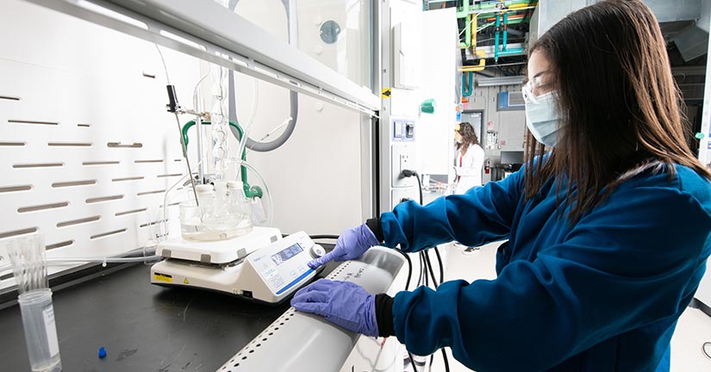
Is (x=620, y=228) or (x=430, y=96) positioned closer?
(x=620, y=228)

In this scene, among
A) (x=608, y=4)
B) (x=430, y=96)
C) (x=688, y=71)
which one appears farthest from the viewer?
(x=688, y=71)

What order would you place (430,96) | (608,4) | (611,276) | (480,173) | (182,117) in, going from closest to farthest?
(611,276)
(608,4)
(182,117)
(430,96)
(480,173)

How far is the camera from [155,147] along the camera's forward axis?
1.16 metres

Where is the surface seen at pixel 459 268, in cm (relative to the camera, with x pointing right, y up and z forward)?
(105, -83, 336)

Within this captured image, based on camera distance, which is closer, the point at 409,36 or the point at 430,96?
the point at 409,36

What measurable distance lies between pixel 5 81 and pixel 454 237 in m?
1.20

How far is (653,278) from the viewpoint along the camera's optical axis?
51 cm

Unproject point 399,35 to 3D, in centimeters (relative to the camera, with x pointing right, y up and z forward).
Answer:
(19, 64, 142)

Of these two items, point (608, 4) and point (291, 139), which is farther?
point (291, 139)

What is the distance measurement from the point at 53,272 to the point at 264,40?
819mm

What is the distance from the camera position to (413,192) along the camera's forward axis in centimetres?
161

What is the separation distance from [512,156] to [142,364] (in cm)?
637

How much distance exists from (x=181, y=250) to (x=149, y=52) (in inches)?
30.4

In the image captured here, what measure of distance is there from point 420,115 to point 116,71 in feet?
4.99

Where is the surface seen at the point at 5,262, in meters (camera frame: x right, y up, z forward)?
(-0.81, -0.18, 0.77)

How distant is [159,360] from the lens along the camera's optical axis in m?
0.55

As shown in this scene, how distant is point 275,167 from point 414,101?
73 cm

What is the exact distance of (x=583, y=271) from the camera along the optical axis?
512 mm

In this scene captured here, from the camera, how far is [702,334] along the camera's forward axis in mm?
2125

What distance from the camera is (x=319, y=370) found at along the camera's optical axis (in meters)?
0.53

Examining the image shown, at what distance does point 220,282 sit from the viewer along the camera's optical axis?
0.73 meters

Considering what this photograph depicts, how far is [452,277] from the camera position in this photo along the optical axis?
120 inches
